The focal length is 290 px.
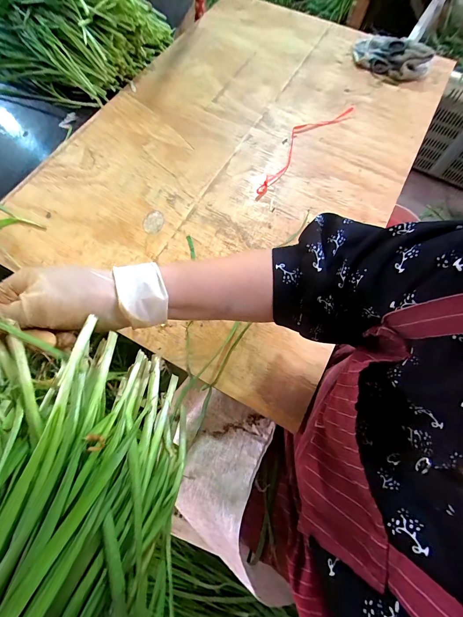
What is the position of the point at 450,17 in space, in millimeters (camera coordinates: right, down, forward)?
(1094, -1449, 1451)

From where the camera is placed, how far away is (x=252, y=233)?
495 mm

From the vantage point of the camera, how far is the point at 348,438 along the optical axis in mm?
221

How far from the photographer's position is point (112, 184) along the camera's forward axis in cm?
52.7

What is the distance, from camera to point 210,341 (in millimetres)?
422

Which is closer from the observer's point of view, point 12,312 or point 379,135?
point 12,312

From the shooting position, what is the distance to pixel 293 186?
0.54 m

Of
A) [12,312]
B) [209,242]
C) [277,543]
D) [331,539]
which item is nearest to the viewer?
[12,312]

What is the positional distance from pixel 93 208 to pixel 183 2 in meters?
0.79

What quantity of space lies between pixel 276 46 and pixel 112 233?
25.88 inches

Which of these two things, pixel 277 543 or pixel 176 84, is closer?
pixel 277 543

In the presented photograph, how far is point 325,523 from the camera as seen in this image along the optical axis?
9.36 inches

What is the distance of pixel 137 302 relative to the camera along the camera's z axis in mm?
232

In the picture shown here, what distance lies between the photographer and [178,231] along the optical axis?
0.49 meters

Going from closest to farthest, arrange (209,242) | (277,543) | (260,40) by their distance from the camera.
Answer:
(277,543) < (209,242) < (260,40)

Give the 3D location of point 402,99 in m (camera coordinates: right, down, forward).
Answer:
(0.389, -0.477, 0.663)

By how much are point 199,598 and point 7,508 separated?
0.57 metres

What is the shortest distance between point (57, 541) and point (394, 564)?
0.673 feet

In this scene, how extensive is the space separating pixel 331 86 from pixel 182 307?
0.71 m

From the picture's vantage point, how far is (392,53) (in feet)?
2.28

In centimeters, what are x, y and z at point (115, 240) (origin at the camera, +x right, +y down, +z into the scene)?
(-19.4, -11.3, 48.4)

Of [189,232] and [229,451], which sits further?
[189,232]

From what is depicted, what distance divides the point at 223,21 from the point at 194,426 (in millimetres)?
945
